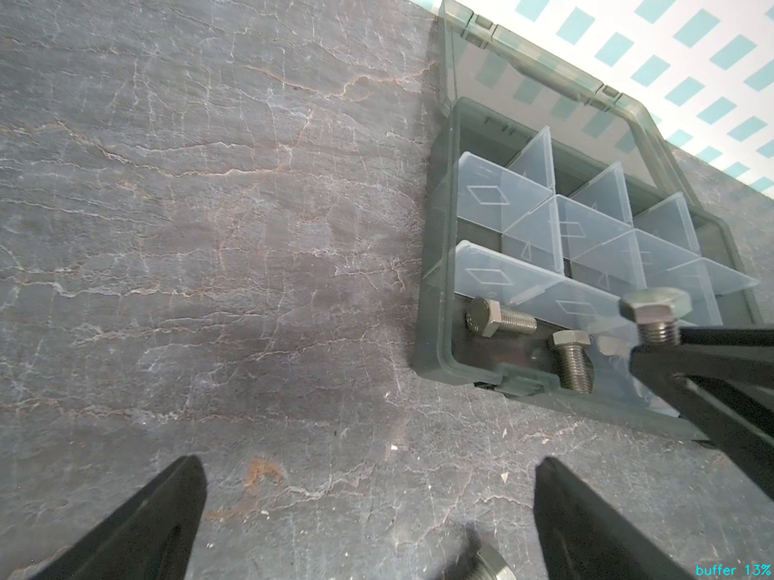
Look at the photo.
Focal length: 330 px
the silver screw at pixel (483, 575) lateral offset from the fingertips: right 0.062 meters
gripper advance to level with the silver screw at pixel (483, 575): 0.029 meters
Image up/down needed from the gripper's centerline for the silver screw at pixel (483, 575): down
